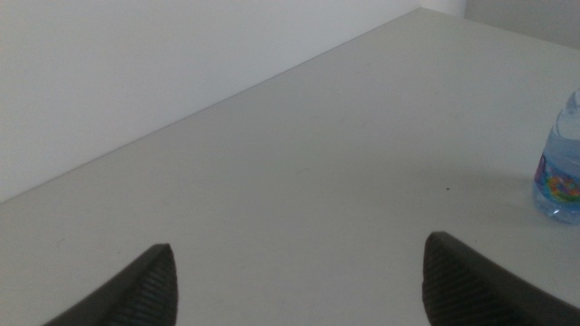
### The bottle at x=561, y=172: how far in front of the fingers, along the direction the hand points?
Approximately 21.3 centimeters.

### does the gripper need to shift left to line up with the bottle at x=561, y=172
No.

